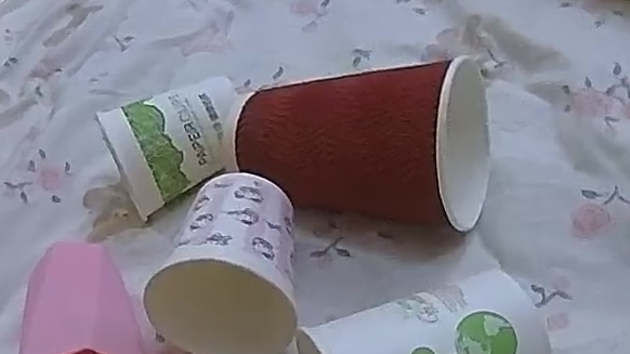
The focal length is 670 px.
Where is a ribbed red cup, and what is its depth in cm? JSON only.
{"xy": [394, 145], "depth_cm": 29.8}
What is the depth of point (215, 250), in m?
0.279
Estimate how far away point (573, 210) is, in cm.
32.9
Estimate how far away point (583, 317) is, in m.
0.290
